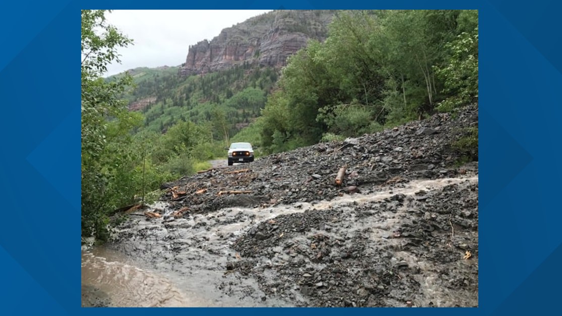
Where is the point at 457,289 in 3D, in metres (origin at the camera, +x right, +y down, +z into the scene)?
(2.68, 1.99, 5.78)

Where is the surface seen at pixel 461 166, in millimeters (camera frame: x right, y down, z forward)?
(5719, 272, 12073)

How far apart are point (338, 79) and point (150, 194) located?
20469mm

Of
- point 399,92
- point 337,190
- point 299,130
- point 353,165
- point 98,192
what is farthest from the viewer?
point 299,130

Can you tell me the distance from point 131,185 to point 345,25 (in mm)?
21344

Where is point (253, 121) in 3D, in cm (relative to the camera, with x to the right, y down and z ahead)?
(-570, -759, 7937)

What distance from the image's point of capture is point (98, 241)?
8390 mm

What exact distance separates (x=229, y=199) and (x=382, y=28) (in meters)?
16.5

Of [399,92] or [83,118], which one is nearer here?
[83,118]

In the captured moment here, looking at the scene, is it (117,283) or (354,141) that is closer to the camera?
(117,283)

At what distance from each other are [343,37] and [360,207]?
796 inches

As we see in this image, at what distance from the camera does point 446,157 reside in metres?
12.7

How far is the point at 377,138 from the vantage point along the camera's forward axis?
16453 mm

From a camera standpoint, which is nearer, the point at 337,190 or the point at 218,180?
the point at 337,190

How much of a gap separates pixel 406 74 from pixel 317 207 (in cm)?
1575

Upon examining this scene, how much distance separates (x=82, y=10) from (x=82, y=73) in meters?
1.17

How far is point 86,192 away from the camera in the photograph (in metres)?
7.26

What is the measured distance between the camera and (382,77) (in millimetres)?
27266

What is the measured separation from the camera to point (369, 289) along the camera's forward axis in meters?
5.78

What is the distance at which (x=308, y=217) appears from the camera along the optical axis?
8.88 metres

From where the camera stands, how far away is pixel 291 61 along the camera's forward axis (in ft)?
105

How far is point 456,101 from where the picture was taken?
1143cm

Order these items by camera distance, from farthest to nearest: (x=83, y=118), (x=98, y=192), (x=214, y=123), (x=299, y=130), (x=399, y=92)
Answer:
(x=214, y=123)
(x=299, y=130)
(x=399, y=92)
(x=98, y=192)
(x=83, y=118)
